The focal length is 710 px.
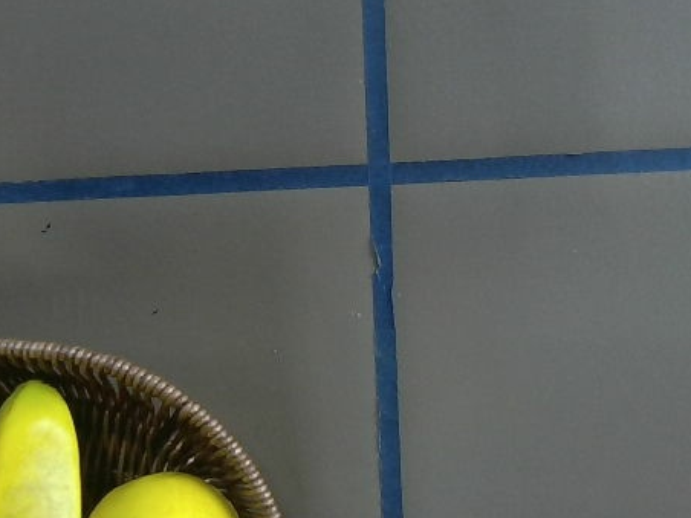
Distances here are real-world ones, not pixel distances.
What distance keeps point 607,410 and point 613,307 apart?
49mm

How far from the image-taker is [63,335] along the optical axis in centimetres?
34.4

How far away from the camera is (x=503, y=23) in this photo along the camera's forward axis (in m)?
0.322

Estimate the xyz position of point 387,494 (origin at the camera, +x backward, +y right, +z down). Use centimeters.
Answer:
(-33.7, 2.0, 11.4)

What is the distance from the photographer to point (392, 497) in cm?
33.7

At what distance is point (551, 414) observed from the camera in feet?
1.085

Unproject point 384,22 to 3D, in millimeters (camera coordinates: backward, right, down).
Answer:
(-327, 18, -108)

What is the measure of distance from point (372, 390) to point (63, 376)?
140 millimetres

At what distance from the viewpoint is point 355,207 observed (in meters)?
0.331

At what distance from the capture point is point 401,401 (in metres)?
0.335

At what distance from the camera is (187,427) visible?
1.015ft

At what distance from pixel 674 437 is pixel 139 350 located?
0.847ft

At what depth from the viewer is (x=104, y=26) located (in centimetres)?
33.5

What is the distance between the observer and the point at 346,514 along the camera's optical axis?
338 millimetres

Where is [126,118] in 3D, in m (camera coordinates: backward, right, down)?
(-0.337, -0.103, -0.066)

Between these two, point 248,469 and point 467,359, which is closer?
point 248,469

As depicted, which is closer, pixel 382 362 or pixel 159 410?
pixel 159 410

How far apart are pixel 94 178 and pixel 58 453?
0.128 metres

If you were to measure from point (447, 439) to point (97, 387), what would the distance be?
164mm

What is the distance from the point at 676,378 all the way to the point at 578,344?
0.158 feet
